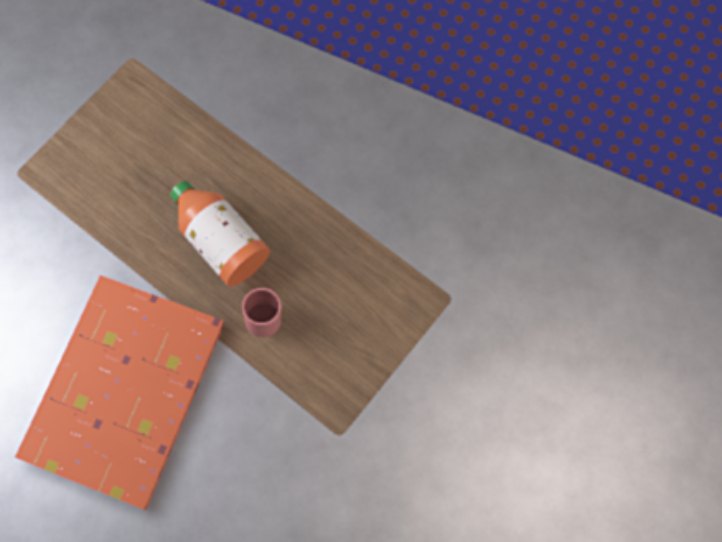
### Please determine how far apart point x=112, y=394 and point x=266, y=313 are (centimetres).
21.7 cm

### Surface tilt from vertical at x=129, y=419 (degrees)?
90 deg

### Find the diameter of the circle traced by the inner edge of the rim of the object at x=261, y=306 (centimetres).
4.2 cm

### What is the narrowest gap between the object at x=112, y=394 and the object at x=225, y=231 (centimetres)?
4.3 cm

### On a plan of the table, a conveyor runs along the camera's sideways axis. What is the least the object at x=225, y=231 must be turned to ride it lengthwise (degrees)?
48 deg

